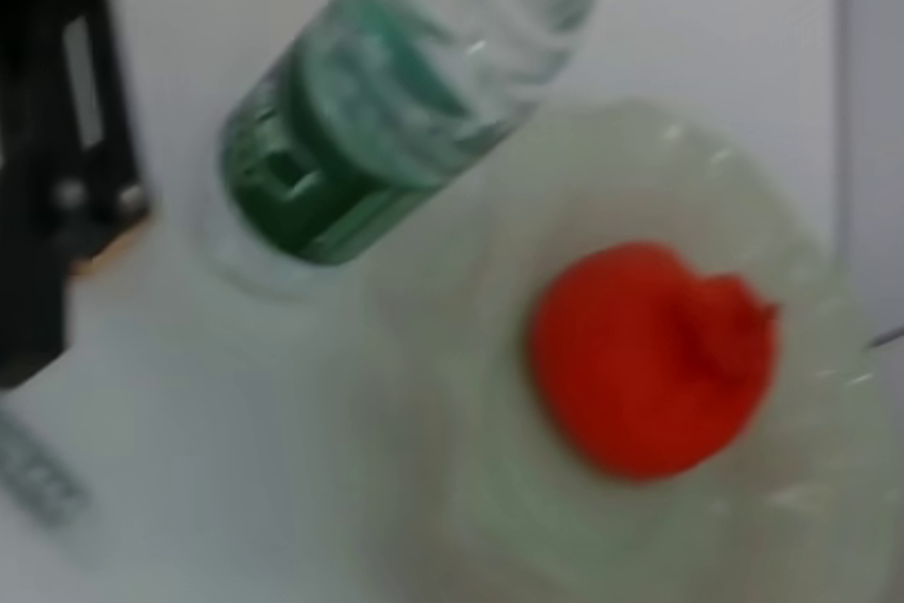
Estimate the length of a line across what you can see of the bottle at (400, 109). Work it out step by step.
Real span ~ 5.6 cm
Edge pixels: (307, 30), (469, 167)
Span in pixels = sqrt((469 - 307)**2 + (167 - 30)**2) = 212 px
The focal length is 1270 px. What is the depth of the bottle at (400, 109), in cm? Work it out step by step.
Distance from the camera = focal length * real span / span in pixels = 1270 * 5.6 / 212 = 33.5 cm
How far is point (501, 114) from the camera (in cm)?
32.8
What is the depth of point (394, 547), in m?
0.42
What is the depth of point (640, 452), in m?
0.45
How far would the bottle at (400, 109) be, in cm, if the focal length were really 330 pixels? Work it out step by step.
Distance from the camera = focal length * real span / span in pixels = 330 * 5.6 / 212 = 8.7 cm
